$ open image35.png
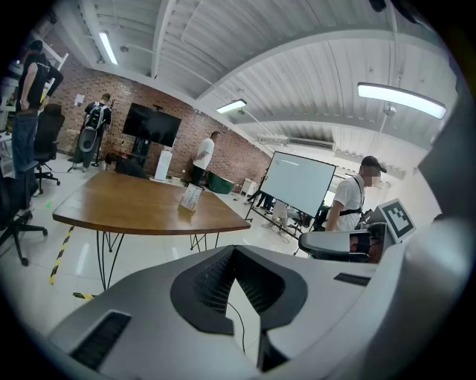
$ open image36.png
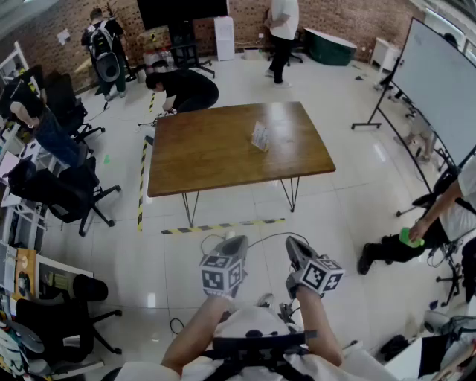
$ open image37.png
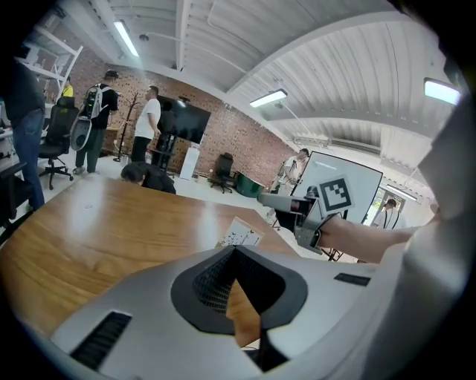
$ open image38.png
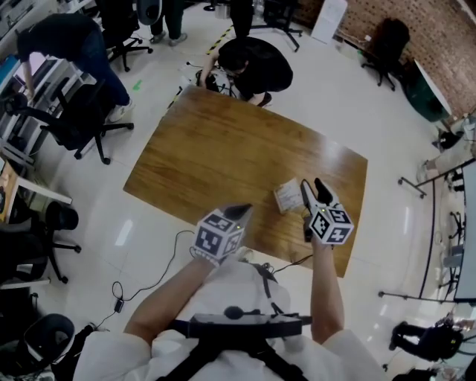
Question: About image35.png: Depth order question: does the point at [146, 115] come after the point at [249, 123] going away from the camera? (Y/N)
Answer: N.

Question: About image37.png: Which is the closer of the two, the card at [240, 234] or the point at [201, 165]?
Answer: card at [240, 234]

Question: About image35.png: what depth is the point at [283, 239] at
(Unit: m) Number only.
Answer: 2.42

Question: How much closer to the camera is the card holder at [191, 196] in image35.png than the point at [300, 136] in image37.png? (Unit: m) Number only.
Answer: 3.31

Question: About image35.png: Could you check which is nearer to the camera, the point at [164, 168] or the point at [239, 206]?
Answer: point at [164, 168]

